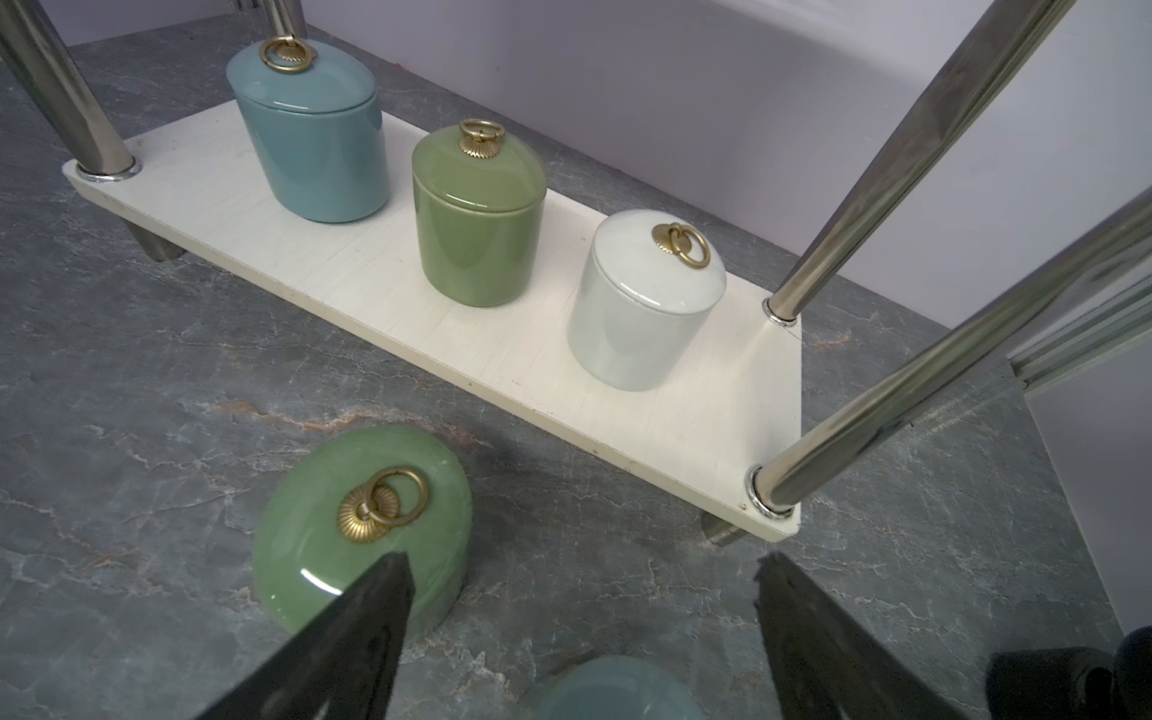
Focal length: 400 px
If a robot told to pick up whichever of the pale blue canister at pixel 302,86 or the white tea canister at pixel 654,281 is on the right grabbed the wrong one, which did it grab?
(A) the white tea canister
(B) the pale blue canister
(B)
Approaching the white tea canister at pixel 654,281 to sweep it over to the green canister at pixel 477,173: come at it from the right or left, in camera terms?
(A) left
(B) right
(B)
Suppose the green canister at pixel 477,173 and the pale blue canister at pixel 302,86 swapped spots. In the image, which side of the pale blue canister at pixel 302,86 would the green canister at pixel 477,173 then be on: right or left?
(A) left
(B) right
(A)
